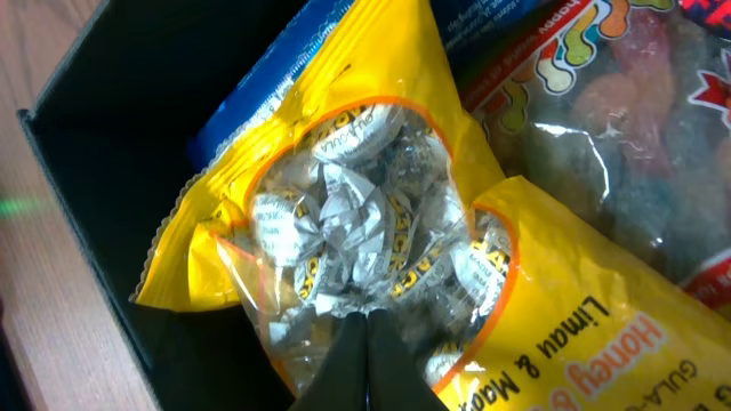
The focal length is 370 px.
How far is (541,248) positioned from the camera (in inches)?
2.95

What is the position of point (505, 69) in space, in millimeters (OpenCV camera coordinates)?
(40, -37, 102)

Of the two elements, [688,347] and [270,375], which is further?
[270,375]

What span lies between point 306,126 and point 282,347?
0.056m

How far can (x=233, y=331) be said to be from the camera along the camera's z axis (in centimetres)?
10.9

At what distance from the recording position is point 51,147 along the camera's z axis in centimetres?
9.9

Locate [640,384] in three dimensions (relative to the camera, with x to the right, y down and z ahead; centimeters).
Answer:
(5.3, 3.5, 7.0)

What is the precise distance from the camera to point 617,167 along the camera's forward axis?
0.092 meters

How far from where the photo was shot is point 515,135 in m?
0.101

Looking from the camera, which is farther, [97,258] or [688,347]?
[97,258]

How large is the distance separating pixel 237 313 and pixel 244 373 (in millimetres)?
18

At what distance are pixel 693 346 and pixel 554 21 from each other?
0.081 m

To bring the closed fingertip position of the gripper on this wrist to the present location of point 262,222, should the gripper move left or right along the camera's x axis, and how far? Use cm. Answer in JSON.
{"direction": "left", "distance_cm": 2.3}

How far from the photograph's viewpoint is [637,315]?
0.070 m

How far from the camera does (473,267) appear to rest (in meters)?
0.081

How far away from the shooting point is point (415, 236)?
0.087 metres

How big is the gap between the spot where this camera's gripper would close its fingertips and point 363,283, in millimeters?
17

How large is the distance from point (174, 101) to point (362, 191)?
0.248 ft

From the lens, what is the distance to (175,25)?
96 mm

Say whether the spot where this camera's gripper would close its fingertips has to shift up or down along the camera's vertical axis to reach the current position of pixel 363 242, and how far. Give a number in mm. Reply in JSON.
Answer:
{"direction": "up", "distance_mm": 26}

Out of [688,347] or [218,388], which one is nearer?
[688,347]

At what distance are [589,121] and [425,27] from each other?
49 millimetres

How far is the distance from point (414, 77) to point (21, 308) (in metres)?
0.320

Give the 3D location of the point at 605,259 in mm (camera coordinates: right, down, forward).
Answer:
(50, 11, 75)

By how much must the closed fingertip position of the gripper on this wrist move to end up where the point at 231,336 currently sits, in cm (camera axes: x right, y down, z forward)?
(-3.8, 0.4, 1.3)
